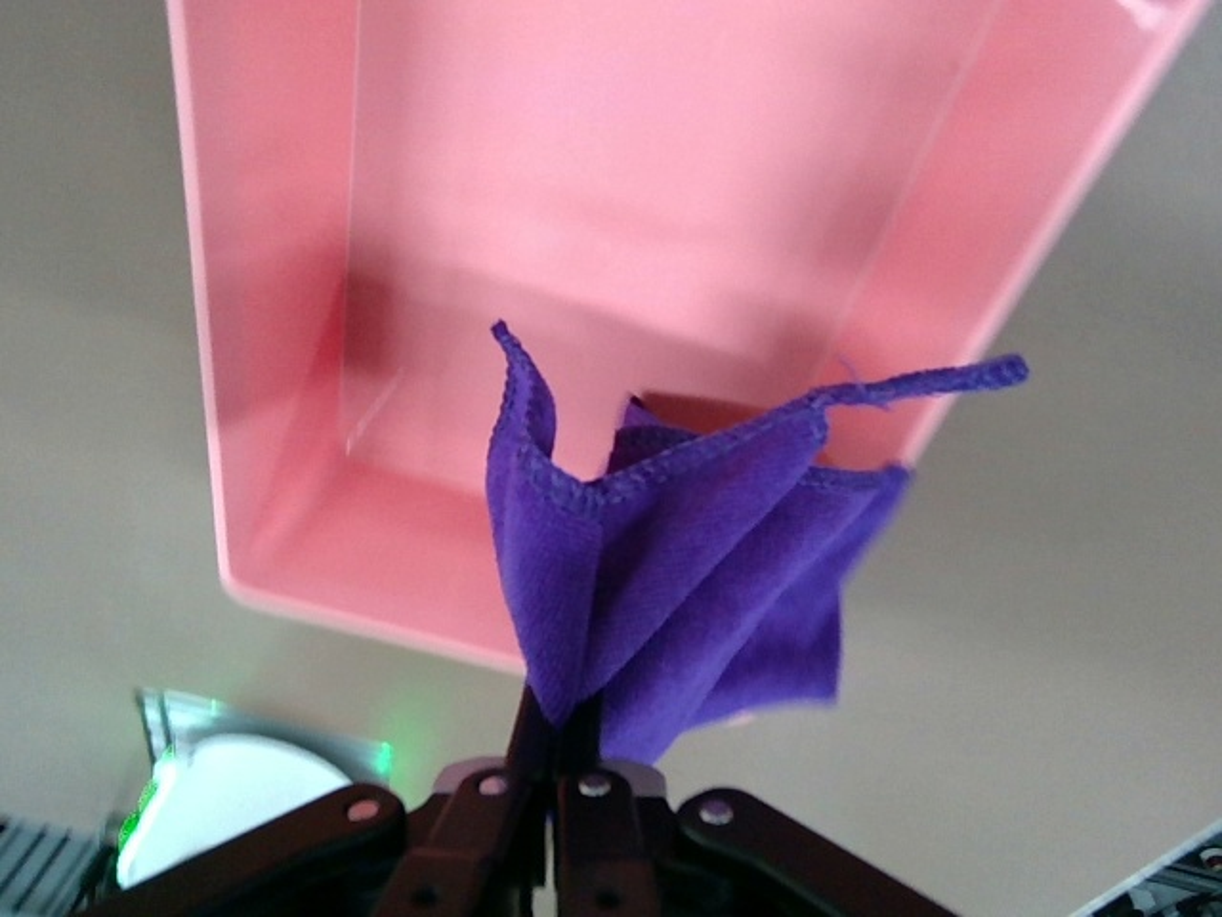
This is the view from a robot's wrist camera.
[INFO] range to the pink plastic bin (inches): 12
